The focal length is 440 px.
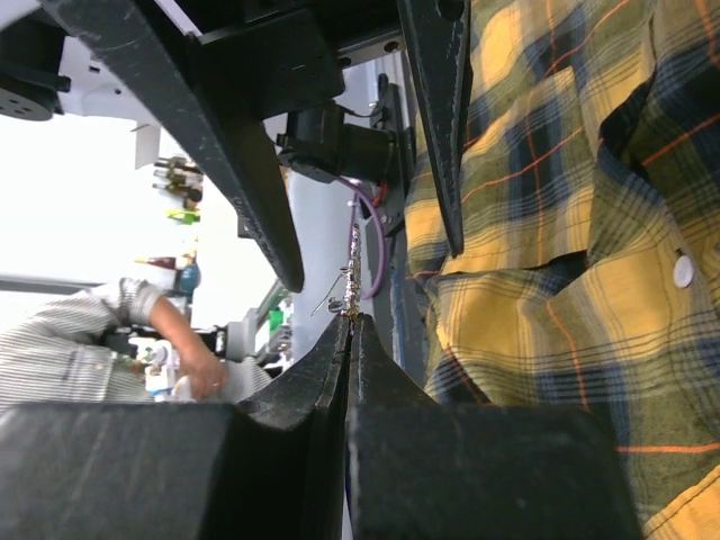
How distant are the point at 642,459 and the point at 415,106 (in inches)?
17.28

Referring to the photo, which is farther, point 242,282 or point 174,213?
point 174,213

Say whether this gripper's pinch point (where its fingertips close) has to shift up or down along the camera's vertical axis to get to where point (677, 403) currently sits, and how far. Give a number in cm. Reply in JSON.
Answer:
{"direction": "down", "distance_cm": 3.4}

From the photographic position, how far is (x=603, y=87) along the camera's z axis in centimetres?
26.0

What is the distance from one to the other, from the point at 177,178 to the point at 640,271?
288.7 centimetres

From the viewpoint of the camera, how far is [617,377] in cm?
21.1

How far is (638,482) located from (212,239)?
2401mm

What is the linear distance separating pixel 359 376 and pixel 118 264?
9.048ft

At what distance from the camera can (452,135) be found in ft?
0.44

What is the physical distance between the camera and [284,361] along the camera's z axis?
93.0 cm

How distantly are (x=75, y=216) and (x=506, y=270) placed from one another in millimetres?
2791

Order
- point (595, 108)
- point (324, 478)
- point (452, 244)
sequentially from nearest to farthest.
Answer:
point (324, 478), point (452, 244), point (595, 108)

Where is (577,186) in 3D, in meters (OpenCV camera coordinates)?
(0.127, -0.050, 0.267)

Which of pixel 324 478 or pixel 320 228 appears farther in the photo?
pixel 320 228

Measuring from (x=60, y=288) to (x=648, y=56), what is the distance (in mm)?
2777

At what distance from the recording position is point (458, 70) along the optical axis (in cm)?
12.4

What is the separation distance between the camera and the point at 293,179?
3.400ft

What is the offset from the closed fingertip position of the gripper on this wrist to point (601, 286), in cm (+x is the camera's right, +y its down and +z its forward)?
(11.6, -1.0, 6.1)

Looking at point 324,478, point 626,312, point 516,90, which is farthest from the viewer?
point 516,90

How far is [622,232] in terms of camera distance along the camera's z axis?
0.21 metres

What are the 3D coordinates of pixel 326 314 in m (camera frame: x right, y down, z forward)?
(-0.067, 0.075, 0.709)

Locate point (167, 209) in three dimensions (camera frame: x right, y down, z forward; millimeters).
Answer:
(-1212, -348, 2647)

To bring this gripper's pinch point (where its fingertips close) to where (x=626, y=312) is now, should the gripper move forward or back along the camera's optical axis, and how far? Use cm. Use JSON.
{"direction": "forward", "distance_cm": 5.2}

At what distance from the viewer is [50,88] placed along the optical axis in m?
0.37

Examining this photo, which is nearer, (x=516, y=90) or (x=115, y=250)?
(x=516, y=90)

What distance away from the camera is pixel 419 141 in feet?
1.60

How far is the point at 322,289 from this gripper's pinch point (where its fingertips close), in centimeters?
59.6
